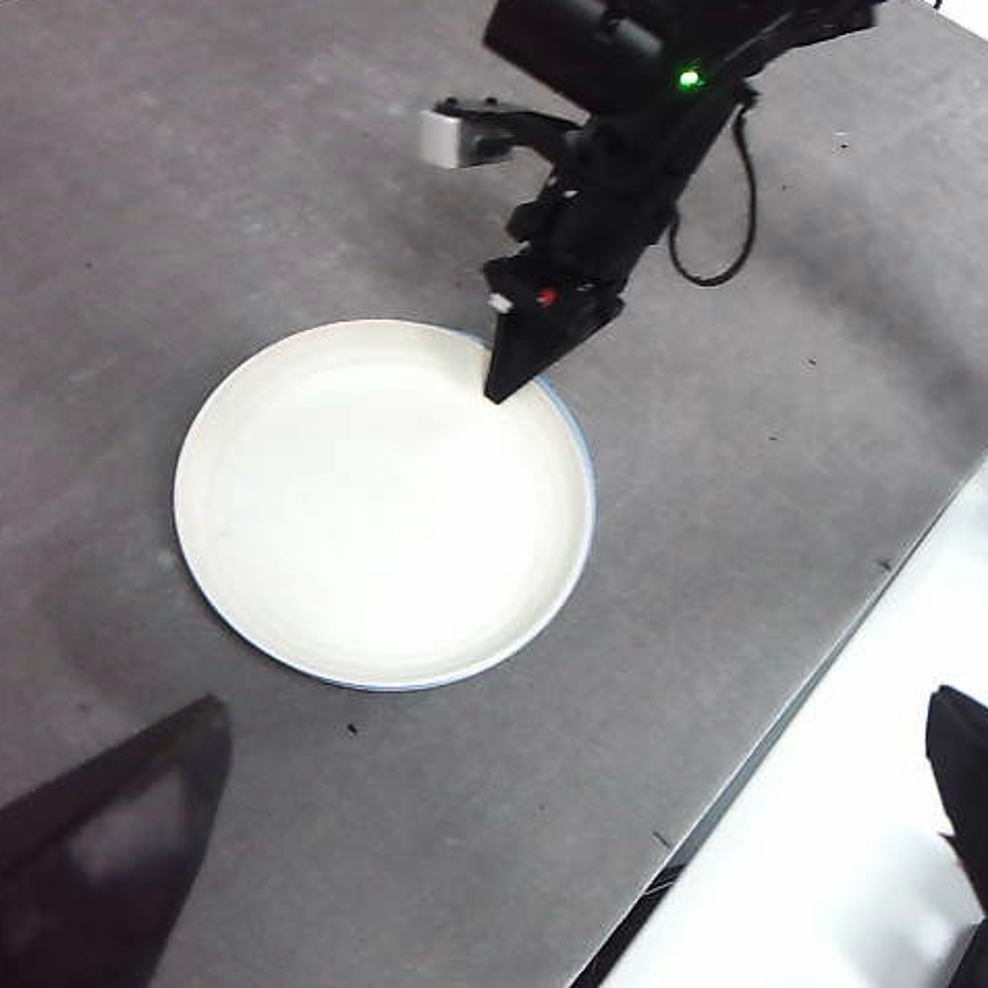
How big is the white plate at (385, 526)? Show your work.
Actual size ~ 22.7 cm
Edge pixels: (212, 396), (554, 612)
Size in pixels = sqrt((554 - 212)**2 + (612 - 396)**2) = 404 px
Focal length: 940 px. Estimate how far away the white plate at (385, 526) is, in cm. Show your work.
Depth = focal length * actual size / size in pixels = 940 * 22.7 / 404 = 52.8 cm
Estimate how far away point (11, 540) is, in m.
0.48
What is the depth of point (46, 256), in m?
0.59
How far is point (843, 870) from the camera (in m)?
0.46
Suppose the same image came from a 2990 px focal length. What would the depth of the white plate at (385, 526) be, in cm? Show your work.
Depth = focal length * actual size / size in pixels = 2990 * 22.7 / 404 = 168.0 cm
